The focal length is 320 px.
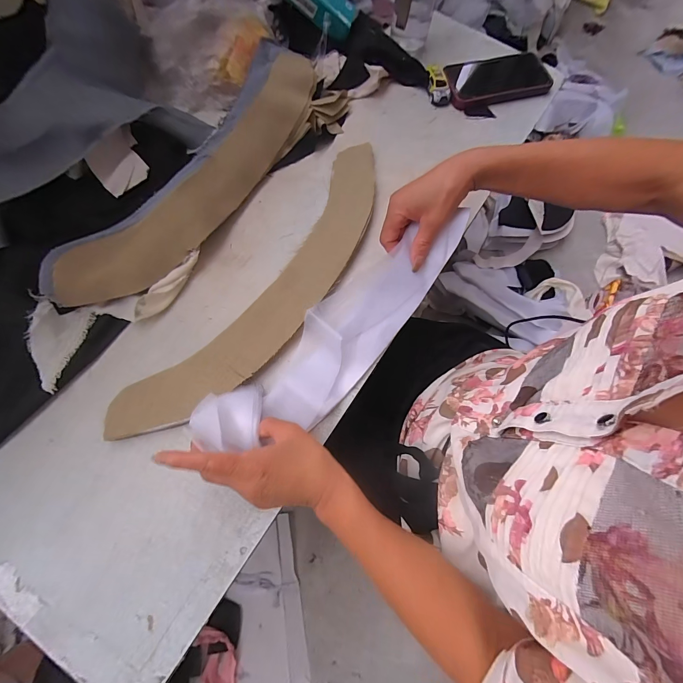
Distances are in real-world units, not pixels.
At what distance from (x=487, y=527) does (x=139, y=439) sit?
1.144ft

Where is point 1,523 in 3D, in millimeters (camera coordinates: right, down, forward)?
(-342, 183, 324)

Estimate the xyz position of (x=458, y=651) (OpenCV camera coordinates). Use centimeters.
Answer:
(8.8, 23.3, 24.3)

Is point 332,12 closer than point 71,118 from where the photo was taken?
No

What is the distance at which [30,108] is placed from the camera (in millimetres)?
351

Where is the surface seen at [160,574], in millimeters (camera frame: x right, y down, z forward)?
(-178, 229, 317)

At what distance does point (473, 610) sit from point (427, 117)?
611mm

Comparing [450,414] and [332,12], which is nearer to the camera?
[450,414]

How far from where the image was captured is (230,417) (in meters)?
0.331

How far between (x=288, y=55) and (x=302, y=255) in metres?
0.313

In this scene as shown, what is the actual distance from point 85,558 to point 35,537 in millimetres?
56

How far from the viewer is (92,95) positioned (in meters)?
0.379

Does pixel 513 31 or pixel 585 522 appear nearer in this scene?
pixel 585 522

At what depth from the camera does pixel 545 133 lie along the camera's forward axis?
0.990 meters

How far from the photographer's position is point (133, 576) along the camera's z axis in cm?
31.6

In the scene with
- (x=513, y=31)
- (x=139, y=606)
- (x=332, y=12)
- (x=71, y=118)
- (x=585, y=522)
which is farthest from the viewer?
(x=513, y=31)

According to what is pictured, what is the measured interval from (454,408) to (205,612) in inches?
12.98

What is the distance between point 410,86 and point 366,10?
0.557 ft

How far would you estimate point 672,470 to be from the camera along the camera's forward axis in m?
0.148

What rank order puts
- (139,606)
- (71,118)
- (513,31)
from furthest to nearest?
(513,31), (71,118), (139,606)

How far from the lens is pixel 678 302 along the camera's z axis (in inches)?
7.75

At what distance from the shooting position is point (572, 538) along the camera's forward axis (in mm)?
164

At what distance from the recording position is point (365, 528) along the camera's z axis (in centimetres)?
28.6
